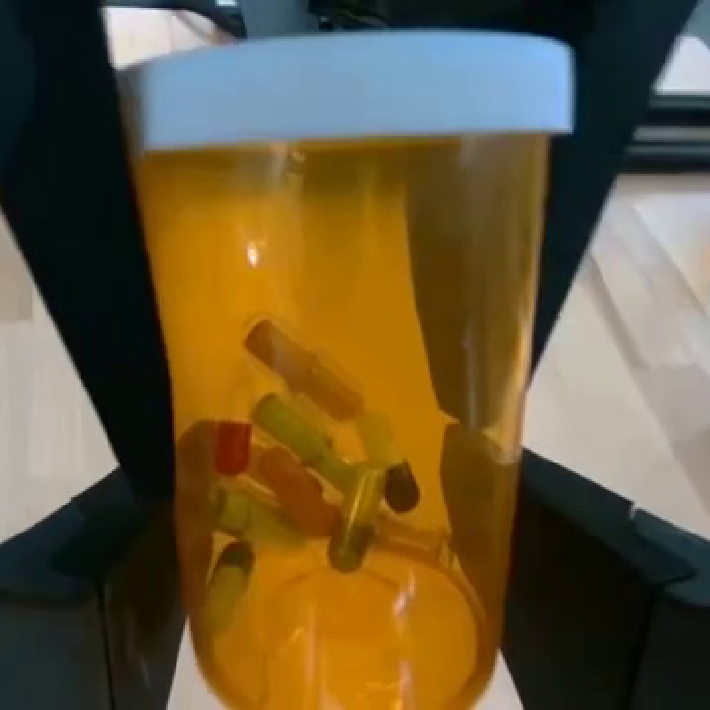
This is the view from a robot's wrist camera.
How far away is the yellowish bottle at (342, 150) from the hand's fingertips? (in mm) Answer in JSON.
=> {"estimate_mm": 67}
